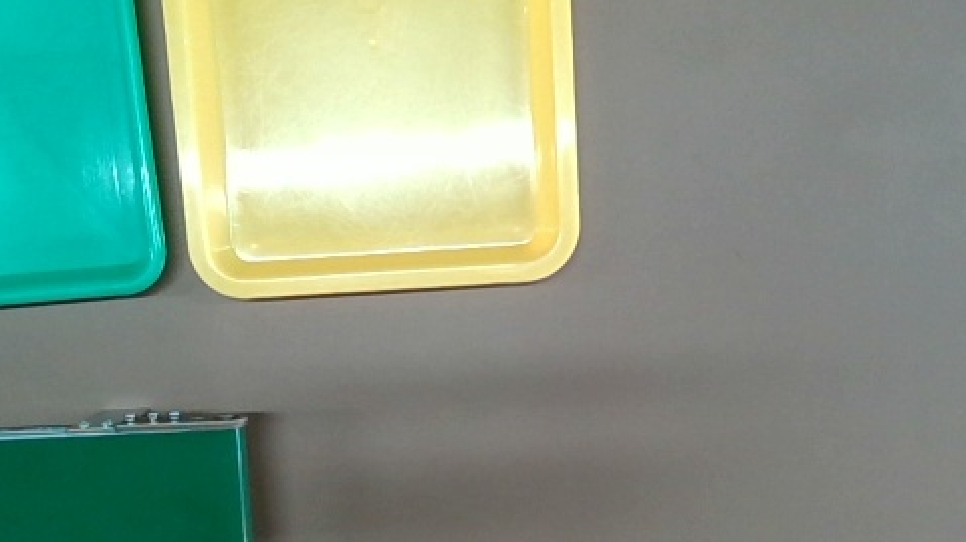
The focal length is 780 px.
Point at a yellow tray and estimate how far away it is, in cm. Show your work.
Pixel: (370, 19)
Opposite edges: (172, 85), (571, 69)
Apparent size = √((571 - 172)² + (85 - 69)²) = 399 px
True size ≈ 26.4 cm
Distance from the camera = focal length · true size / apparent size = 780 · 26.4 / 399 = 51.6 cm
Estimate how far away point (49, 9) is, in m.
0.53
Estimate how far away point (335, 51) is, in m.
0.53
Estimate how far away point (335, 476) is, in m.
0.57
